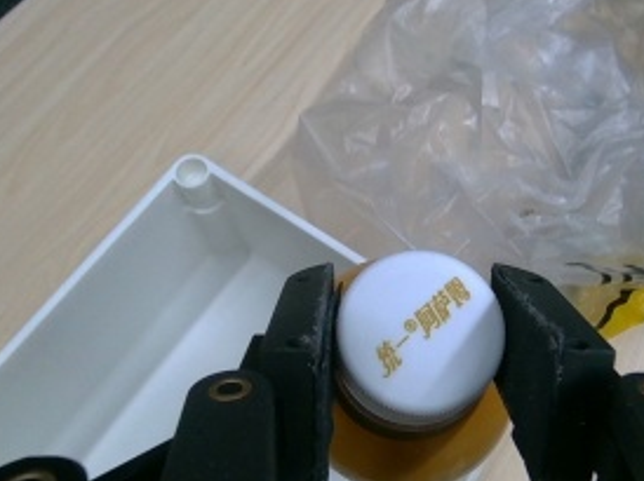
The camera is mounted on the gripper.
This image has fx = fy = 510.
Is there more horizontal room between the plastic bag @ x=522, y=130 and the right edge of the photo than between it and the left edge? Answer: no
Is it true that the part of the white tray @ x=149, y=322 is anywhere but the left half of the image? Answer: no
